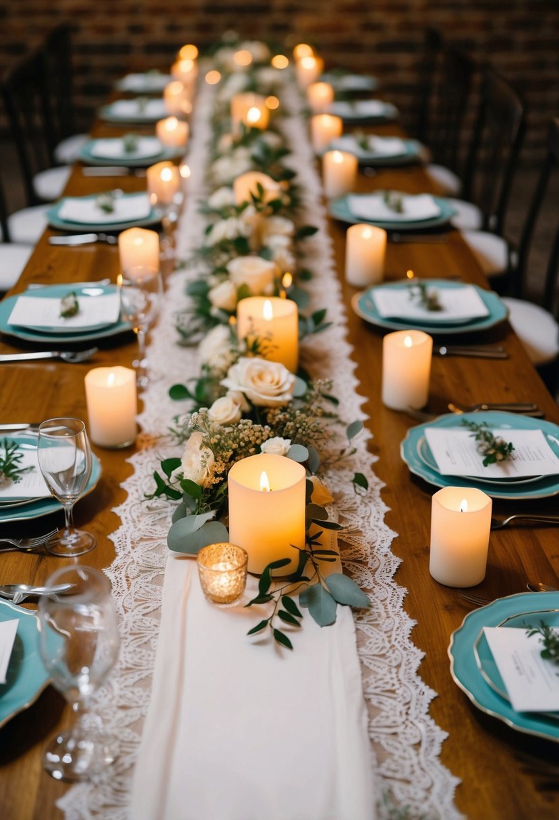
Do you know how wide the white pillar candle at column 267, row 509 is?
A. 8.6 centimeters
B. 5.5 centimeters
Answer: A
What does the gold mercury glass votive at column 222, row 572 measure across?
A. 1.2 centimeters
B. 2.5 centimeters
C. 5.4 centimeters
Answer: C
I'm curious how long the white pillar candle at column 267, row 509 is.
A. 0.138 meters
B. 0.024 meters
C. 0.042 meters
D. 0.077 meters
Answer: A
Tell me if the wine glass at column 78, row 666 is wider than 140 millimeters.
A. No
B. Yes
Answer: A
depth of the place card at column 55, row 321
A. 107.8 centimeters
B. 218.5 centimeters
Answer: B
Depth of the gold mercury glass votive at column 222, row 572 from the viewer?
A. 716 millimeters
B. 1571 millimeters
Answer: B
